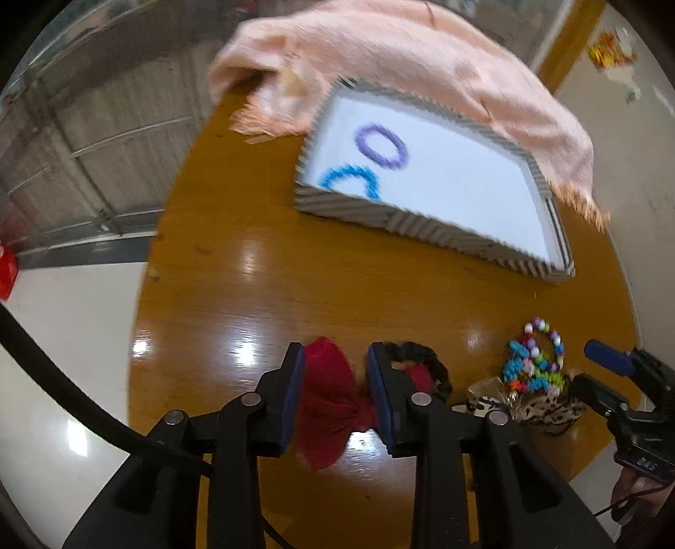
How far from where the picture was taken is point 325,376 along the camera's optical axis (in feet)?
0.504

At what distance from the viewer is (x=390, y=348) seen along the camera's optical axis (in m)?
0.185

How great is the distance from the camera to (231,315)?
7.11 inches

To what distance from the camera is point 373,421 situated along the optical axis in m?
0.149

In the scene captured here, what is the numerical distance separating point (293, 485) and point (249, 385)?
8.0 centimetres

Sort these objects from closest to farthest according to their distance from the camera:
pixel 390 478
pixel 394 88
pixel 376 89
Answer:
pixel 390 478 < pixel 376 89 < pixel 394 88

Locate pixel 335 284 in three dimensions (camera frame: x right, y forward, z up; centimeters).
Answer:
(-0.2, 20.2, 0.0)

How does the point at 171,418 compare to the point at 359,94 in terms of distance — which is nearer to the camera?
the point at 171,418

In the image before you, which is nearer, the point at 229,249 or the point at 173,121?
the point at 229,249

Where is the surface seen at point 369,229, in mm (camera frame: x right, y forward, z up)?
(28, 226, 48)

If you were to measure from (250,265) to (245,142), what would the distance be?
160 mm

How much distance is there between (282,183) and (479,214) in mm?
216

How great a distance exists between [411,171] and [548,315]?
0.764 ft

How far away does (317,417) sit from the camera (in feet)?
0.476

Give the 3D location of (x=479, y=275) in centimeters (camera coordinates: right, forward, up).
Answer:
(13.9, 22.8, 0.8)

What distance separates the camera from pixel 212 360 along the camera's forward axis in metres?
0.166

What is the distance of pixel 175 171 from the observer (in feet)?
2.468

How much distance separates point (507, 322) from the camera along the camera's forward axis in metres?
0.214

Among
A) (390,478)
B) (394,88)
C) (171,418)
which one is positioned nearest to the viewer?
(171,418)

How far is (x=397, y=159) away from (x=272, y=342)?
0.227 meters

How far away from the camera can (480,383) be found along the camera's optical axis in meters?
0.172

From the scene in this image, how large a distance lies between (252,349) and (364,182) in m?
0.184

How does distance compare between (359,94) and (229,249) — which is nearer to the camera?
(229,249)
